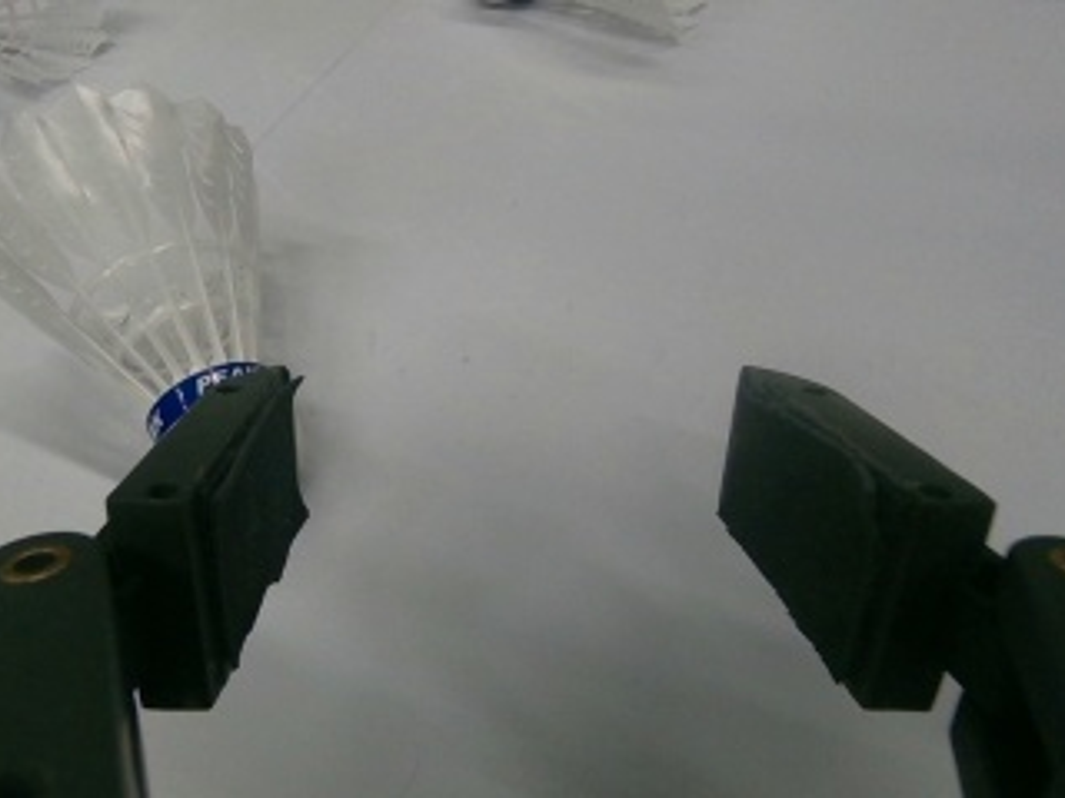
- Verify: width of the white shuttlecock at (111, 234) > 40 mm? Answer yes or no.
- yes
